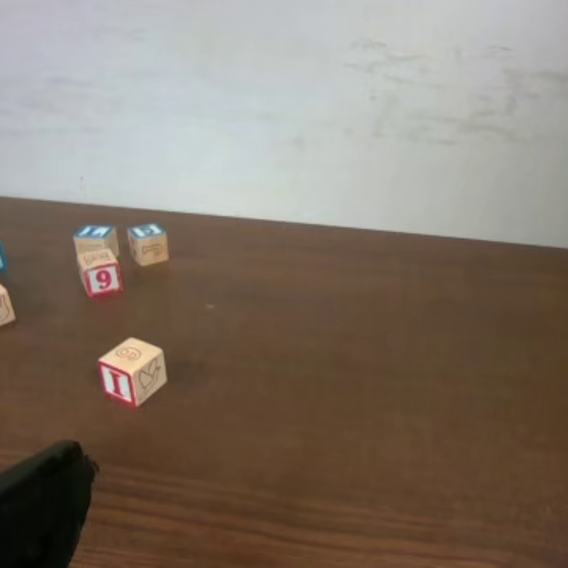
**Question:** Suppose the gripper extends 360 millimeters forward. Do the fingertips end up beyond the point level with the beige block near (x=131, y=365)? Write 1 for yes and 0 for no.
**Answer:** 1

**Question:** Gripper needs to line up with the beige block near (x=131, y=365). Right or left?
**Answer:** Left.

